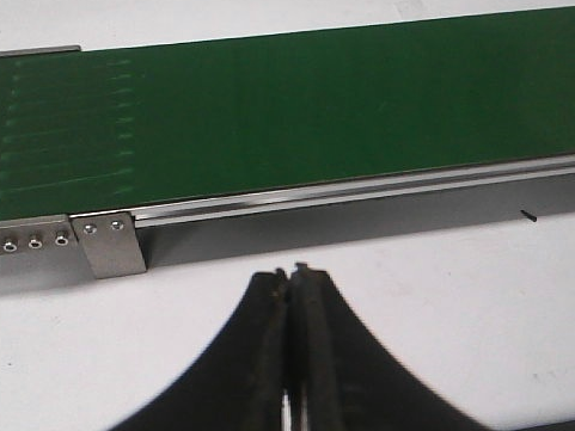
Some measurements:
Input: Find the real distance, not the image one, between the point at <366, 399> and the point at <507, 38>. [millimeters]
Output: About 436mm.
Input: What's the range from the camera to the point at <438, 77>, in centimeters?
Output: Looks like 42.0cm.
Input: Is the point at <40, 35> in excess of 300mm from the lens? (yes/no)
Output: yes
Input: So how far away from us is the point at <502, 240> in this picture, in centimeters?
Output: About 42.3cm.
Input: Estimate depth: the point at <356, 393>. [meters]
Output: The point at <356, 393> sits about 0.076m away.
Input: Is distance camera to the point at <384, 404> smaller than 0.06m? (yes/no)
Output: no
